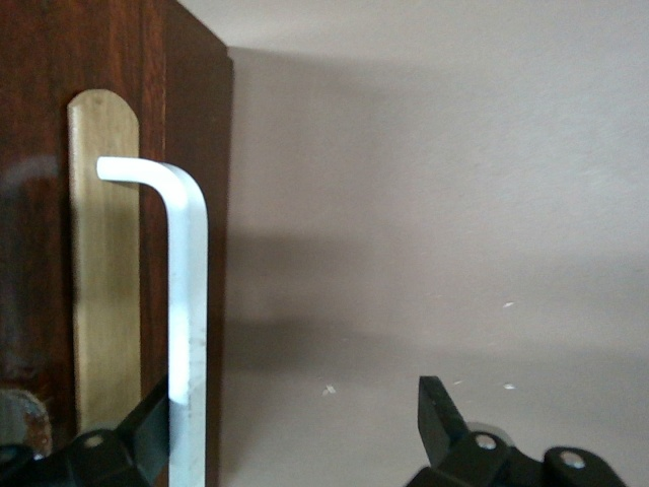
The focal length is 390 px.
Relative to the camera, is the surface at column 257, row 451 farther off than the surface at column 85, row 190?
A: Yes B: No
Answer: A
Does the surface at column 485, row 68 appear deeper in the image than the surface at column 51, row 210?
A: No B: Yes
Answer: B
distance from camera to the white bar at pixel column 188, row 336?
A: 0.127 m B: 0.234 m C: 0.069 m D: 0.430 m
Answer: A
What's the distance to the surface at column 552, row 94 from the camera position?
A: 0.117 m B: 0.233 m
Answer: B
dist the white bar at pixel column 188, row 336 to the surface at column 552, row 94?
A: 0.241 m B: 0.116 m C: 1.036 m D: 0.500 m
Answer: A
